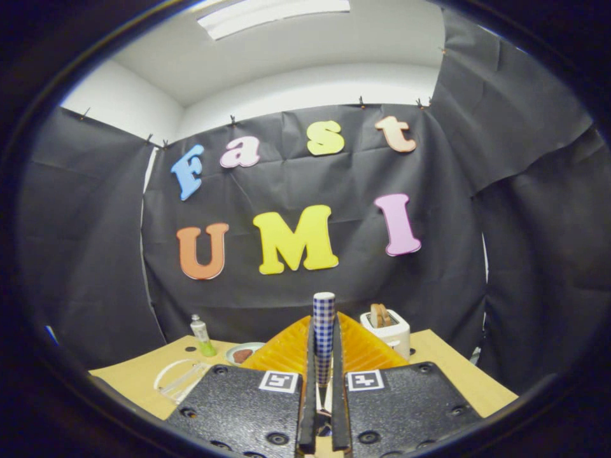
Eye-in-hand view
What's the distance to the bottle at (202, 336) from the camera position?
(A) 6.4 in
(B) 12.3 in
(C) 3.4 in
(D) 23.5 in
D
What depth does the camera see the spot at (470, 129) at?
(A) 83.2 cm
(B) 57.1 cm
B
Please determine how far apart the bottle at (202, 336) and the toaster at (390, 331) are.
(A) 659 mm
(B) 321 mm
A
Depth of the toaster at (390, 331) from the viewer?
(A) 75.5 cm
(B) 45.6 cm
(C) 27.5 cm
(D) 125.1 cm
B
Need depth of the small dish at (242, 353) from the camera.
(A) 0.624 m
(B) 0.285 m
A
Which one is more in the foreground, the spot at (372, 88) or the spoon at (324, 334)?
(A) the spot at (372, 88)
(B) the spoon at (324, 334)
B
